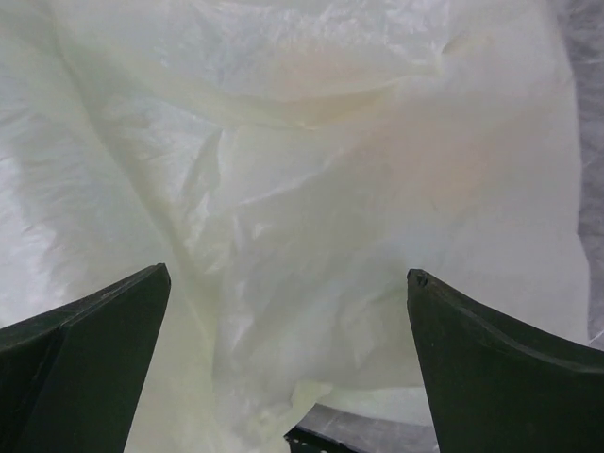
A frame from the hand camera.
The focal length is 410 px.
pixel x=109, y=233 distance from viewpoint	24.2cm
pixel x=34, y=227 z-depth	23.4cm
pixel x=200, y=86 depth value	22.6cm
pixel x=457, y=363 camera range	10.0cm
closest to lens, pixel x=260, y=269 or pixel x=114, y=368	Pixel x=114, y=368
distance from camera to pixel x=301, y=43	21.2cm
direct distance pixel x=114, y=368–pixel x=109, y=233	15.3cm
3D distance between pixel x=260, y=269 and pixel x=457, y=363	13.4cm
